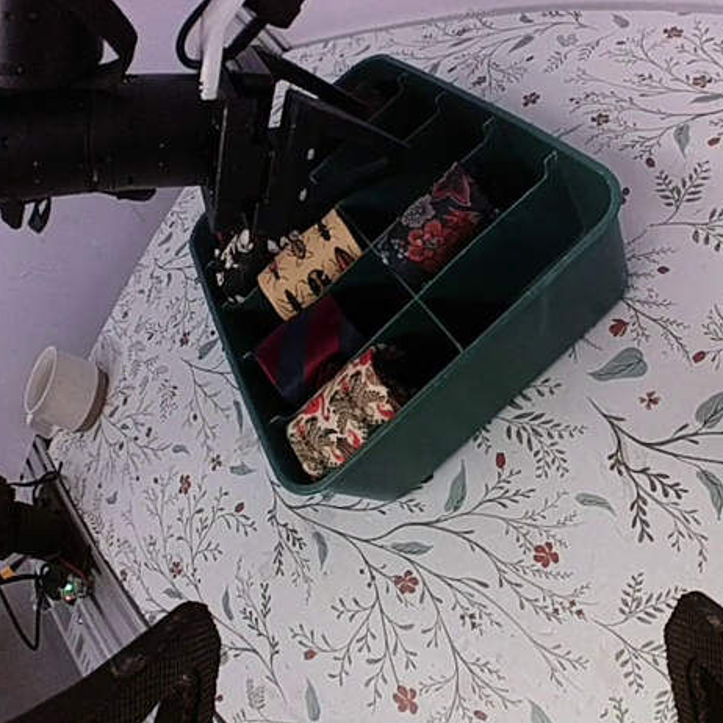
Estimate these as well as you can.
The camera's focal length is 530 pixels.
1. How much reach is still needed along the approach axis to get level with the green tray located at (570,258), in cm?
17.4 cm.
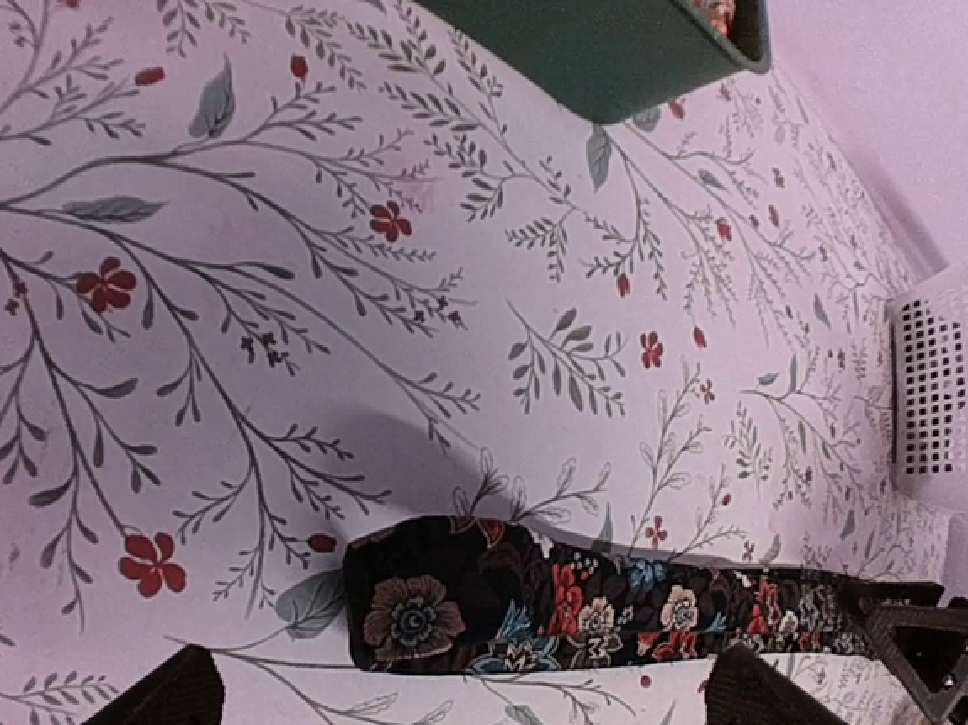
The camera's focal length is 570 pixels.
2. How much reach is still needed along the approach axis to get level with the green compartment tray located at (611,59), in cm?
16.3 cm.
